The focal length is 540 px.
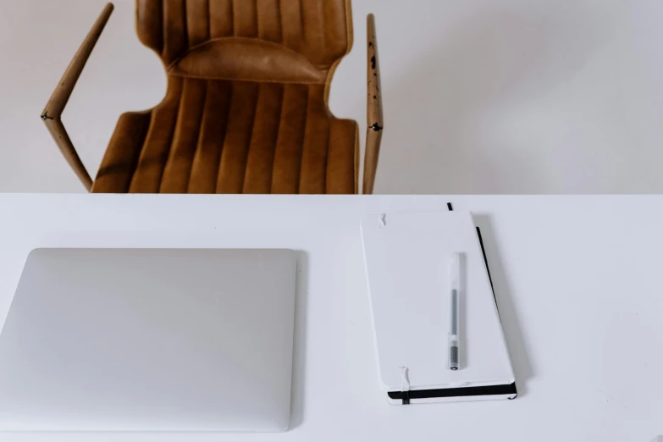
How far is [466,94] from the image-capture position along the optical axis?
1.90 metres

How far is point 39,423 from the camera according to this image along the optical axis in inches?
24.5

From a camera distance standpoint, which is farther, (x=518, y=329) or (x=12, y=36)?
(x=12, y=36)

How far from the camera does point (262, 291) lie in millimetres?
723

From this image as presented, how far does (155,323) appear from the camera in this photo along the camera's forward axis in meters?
0.69

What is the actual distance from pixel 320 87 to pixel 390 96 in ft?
2.04

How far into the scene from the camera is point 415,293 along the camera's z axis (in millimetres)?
719

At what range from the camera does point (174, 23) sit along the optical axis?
125cm

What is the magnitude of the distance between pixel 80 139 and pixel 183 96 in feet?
2.20

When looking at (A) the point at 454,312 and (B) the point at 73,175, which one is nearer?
(A) the point at 454,312

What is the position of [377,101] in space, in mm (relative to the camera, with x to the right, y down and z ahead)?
(89, -235, 1053)

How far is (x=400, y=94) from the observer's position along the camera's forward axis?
1.90m

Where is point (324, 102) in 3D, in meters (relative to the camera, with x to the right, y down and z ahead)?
(-0.02, -0.29, 1.32)

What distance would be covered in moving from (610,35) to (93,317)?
206 centimetres

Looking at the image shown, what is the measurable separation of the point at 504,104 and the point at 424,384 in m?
1.45

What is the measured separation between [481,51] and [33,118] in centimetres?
161

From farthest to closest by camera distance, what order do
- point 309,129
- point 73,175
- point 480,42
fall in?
point 480,42, point 73,175, point 309,129

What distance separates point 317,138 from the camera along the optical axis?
49.2 inches

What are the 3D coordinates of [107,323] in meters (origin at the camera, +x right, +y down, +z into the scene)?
(-0.29, 0.13, 0.69)

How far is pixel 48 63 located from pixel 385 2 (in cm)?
130

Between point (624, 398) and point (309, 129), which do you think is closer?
point (624, 398)

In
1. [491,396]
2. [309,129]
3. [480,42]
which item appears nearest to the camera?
[491,396]

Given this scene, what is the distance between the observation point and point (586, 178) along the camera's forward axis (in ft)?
5.57
